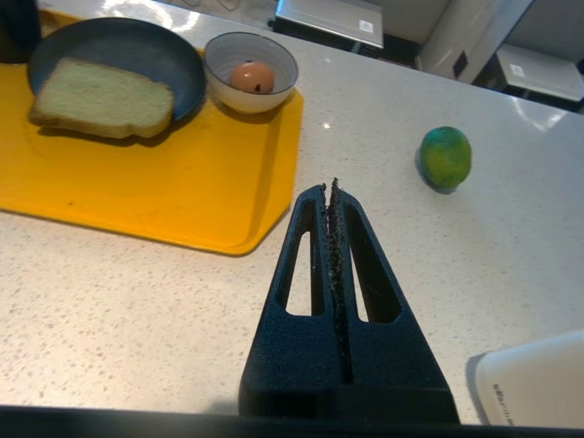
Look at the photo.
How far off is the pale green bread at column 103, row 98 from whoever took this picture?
42.3 centimeters
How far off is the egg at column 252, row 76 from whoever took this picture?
48.4 centimeters
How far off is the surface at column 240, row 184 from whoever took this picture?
44.3 centimeters
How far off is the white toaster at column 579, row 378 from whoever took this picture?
27.3 centimeters
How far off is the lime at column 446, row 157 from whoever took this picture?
47.7 centimeters
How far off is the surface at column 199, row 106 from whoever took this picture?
49.0 centimeters
